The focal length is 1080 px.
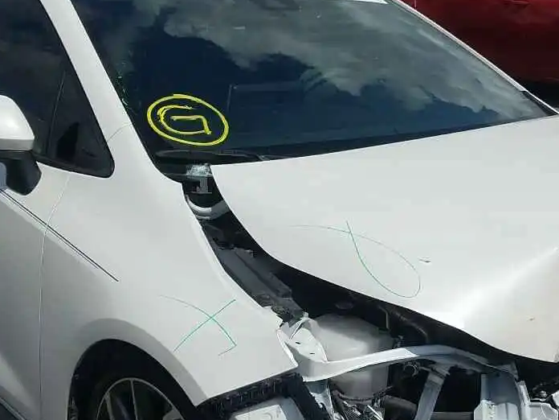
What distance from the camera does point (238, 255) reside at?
2.80 metres

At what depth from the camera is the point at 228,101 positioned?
10.9 feet

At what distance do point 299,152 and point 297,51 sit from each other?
0.58 metres

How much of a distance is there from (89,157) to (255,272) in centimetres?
67

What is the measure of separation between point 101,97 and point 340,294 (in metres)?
0.97

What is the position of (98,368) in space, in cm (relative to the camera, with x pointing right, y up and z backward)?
(-49, -43, -294)

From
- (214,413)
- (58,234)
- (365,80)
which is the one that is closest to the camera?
(214,413)

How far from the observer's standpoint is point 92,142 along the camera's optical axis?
10.2 ft

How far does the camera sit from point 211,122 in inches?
126

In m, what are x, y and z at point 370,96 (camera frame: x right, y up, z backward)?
(0.30, 0.37, -3.60)

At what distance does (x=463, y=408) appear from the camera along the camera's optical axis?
8.49ft

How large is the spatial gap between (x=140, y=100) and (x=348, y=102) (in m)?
0.71

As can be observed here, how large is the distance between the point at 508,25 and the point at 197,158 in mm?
8354

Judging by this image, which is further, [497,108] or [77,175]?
[497,108]

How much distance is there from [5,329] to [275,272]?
98 centimetres

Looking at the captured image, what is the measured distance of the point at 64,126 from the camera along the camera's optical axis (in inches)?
127

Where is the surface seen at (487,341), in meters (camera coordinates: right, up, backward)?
(0.46, -0.29, -2.35)

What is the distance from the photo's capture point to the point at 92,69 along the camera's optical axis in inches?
128

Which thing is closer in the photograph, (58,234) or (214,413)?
(214,413)

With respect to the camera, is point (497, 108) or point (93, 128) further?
point (497, 108)

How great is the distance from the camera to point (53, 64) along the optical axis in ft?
11.1

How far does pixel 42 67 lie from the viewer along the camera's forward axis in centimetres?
342

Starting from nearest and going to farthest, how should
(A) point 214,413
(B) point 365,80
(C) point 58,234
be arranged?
(A) point 214,413, (C) point 58,234, (B) point 365,80
